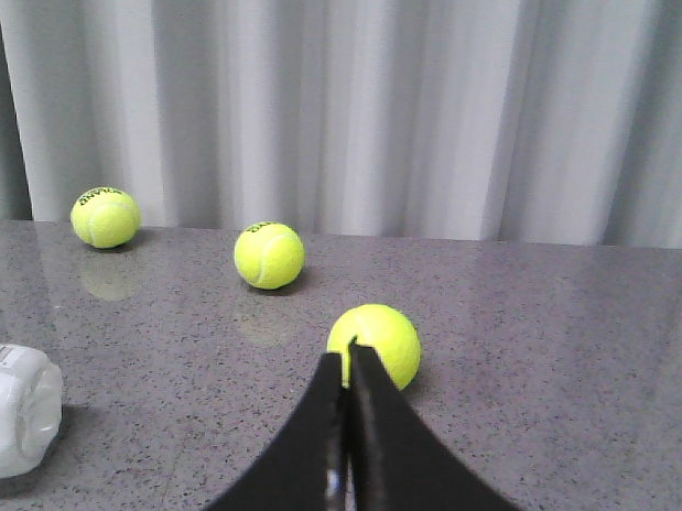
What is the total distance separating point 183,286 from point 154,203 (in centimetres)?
17.6

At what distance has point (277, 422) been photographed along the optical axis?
0.374 metres

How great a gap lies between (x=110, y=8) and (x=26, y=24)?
91 millimetres

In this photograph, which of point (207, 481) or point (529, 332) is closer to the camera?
point (207, 481)

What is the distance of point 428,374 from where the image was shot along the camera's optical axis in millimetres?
432

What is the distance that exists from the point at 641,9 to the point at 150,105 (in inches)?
21.79

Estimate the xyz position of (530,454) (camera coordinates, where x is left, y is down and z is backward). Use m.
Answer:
(-0.124, 0.130, -0.361)

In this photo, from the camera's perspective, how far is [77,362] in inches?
16.53

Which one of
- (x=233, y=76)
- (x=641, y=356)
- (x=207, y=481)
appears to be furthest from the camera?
(x=233, y=76)

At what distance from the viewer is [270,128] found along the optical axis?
0.645 metres

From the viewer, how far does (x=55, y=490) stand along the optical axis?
0.313 m

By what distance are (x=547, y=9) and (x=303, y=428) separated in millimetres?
653

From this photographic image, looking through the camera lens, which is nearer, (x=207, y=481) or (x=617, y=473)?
(x=207, y=481)

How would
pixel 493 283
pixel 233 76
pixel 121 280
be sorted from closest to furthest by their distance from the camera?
pixel 121 280 → pixel 493 283 → pixel 233 76

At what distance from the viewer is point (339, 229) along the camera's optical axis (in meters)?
0.712

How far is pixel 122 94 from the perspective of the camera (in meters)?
0.626

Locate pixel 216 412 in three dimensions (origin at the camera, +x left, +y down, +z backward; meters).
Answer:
(0.086, 0.108, -0.379)

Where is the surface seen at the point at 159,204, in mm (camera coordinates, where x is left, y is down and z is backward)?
(223, -63, -666)

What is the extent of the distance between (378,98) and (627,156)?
32.6 centimetres

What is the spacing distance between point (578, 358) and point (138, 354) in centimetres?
36.3

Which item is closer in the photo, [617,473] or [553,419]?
[617,473]

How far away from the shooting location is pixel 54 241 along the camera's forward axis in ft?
2.028

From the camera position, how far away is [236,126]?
65.7 cm
